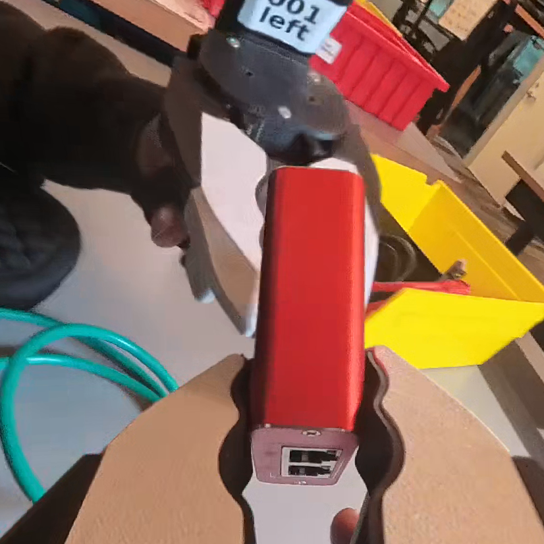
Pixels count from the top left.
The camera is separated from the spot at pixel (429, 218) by 64.9 centimeters.
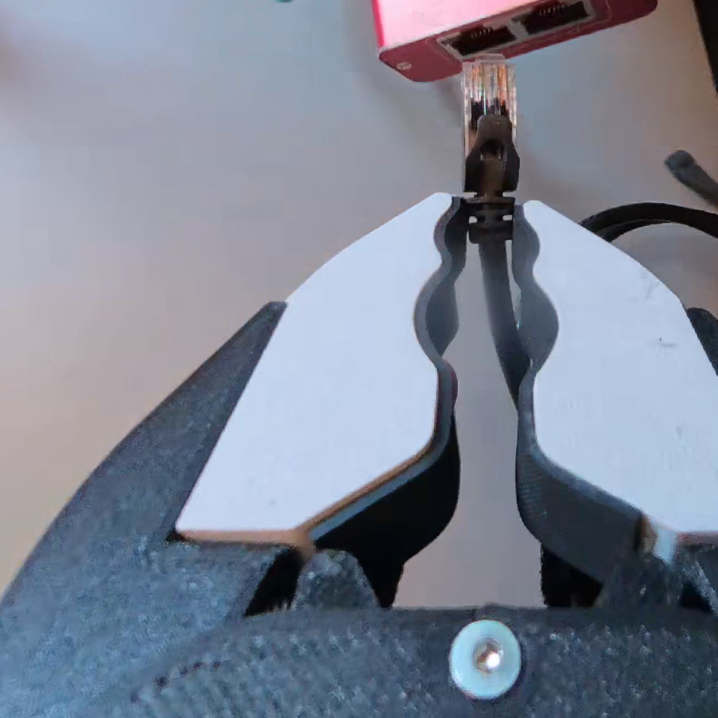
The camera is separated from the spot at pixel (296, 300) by 10.0 centimeters.
